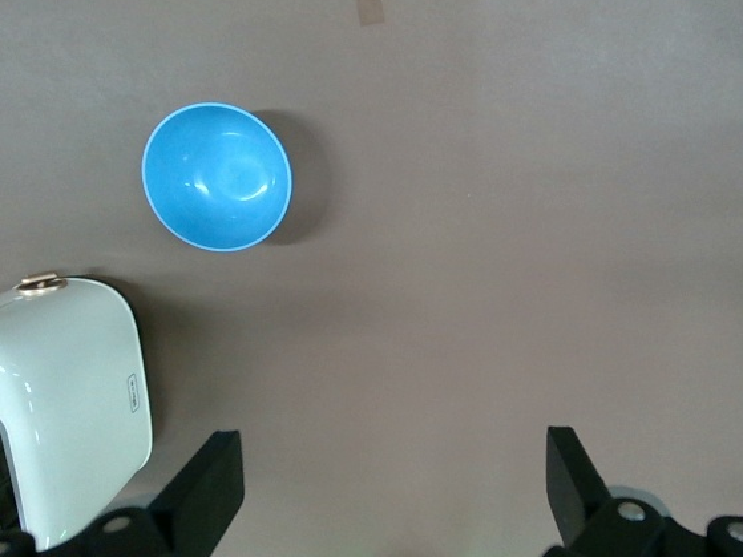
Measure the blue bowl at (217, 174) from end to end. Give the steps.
Real size ≈ 13.6 cm
Edges: (162, 122), (272, 232)
Size in pixels = √((272 - 162)² + (232 - 122)²) = 156 px
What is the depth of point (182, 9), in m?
0.48
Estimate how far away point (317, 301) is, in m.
0.55
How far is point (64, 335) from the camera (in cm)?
45.1
